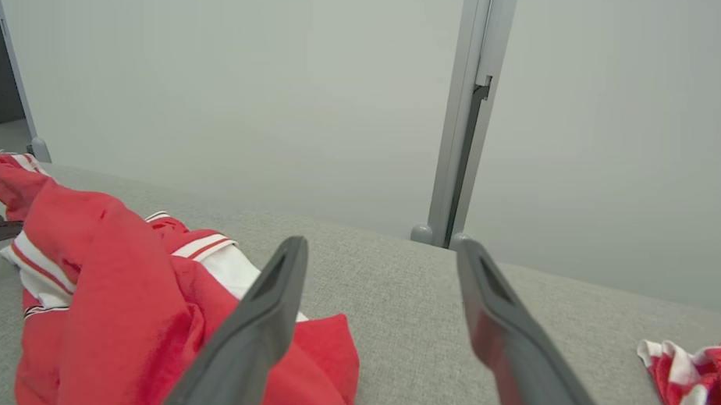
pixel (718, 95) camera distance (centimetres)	45
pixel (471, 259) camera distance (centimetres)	9
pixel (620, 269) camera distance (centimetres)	57
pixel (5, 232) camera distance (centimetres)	28
